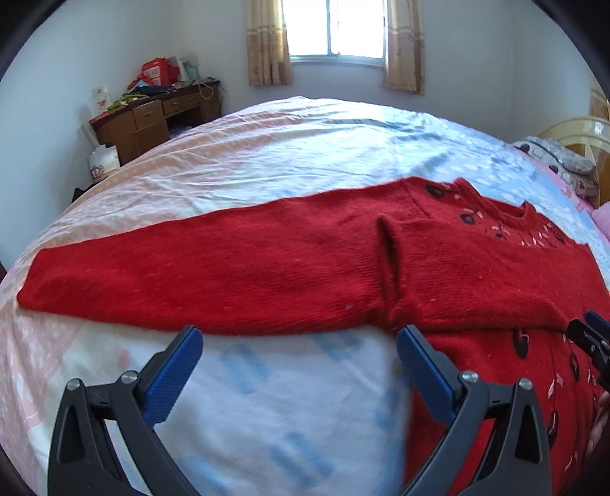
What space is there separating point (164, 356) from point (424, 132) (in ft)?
2.458

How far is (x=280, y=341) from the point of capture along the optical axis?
129 millimetres

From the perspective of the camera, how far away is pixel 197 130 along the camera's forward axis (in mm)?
531

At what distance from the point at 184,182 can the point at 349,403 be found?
0.317 metres

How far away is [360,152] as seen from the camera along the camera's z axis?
0.354m

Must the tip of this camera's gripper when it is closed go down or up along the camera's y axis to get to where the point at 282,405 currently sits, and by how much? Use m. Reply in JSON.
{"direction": "down", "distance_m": 0.038}

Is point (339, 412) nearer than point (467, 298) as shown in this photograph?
Yes

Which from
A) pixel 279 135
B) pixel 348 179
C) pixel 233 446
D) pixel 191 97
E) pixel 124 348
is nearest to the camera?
pixel 233 446

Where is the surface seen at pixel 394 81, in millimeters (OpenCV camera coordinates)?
(788, -1466, 1369)

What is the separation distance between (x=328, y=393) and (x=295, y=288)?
7.0cm

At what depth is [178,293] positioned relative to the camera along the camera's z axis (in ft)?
0.482

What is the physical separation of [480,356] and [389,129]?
58.6 centimetres

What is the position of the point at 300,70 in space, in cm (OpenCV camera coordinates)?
(2.8, -171.8, 160.4)

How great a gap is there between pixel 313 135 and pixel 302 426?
0.479m

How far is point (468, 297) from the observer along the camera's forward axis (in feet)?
0.413

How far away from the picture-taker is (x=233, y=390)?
0.352 ft

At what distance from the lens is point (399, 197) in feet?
0.752

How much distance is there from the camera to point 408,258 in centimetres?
15.7

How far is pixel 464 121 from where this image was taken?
4.577ft

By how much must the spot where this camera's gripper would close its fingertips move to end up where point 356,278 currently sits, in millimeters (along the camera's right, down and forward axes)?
(40, -23, 23)

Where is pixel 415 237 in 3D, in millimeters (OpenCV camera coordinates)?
(95, -19, 171)

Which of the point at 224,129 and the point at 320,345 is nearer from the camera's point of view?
the point at 320,345

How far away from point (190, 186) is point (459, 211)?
1.107 feet

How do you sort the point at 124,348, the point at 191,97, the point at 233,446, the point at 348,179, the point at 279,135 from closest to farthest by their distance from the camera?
1. the point at 233,446
2. the point at 124,348
3. the point at 348,179
4. the point at 279,135
5. the point at 191,97

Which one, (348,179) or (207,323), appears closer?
(207,323)

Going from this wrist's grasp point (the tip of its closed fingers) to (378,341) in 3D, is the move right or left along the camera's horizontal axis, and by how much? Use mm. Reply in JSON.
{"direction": "right", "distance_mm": 48}

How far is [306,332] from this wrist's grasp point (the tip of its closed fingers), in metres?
0.009
